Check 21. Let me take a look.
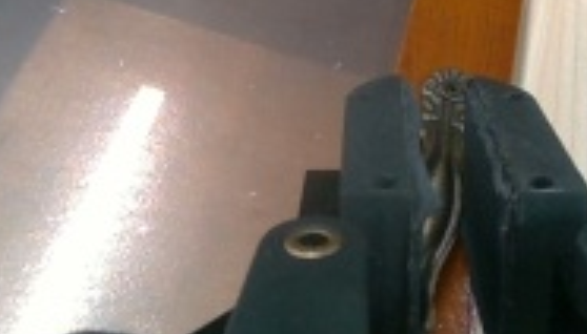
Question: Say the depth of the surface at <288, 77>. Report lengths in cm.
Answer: It's about 17.9 cm away.

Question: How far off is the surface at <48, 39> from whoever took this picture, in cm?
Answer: 17.9 cm or so.

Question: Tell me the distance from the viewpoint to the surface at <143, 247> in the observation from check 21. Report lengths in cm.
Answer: Estimated at 15.3 cm.

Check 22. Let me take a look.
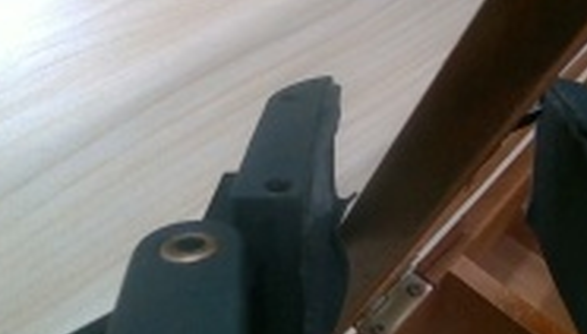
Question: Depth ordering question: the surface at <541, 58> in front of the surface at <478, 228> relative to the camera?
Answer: yes

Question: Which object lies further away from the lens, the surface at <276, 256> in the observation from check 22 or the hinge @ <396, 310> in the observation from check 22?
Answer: The hinge @ <396, 310> in the observation from check 22, it's more distant.

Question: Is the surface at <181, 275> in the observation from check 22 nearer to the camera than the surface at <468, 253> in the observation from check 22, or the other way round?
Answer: The surface at <181, 275> in the observation from check 22 sits closer.

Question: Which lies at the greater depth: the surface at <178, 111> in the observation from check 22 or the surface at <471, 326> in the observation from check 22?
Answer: The surface at <178, 111> in the observation from check 22 sits farther back.

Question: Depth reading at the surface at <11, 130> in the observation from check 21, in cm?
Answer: Roughly 16.9 cm.

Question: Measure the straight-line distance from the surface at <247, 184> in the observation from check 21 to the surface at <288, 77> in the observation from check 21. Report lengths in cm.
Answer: Just about 3.1 cm.

